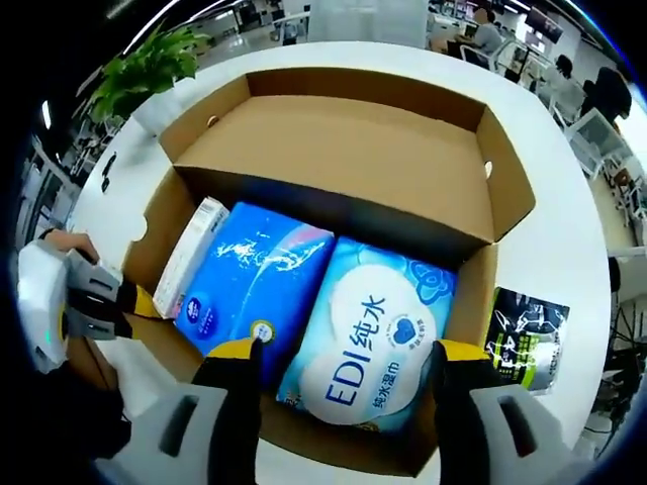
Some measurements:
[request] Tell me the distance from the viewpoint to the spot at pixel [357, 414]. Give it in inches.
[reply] Roughly 4.0 inches.
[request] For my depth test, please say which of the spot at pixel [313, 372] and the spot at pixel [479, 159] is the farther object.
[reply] The spot at pixel [479, 159].
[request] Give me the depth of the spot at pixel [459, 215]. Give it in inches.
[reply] Roughly 4.7 inches.
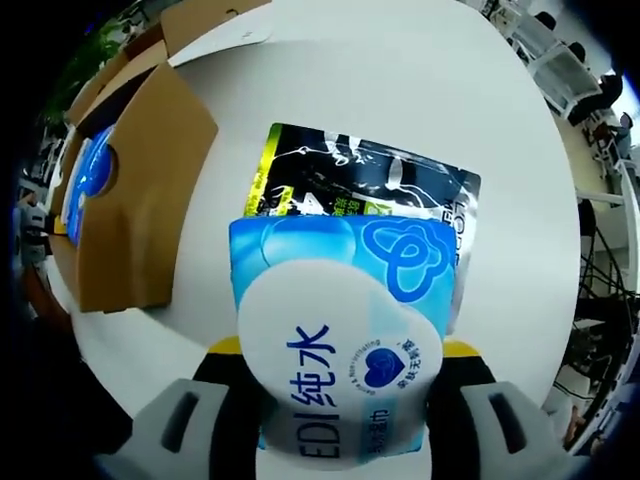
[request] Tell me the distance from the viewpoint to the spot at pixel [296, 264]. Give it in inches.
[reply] Roughly 2.6 inches.
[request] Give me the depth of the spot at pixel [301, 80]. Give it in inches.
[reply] Roughly 5.8 inches.
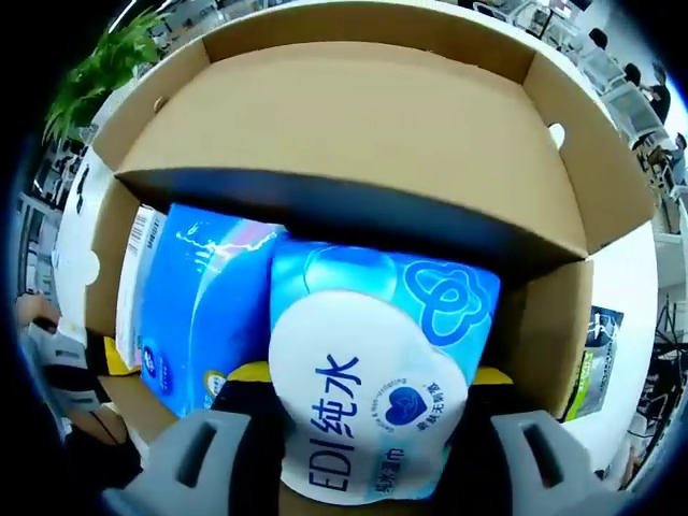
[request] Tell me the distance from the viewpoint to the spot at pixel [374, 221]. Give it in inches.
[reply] Roughly 3.4 inches.
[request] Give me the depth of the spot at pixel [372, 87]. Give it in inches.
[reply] Roughly 3.2 inches.
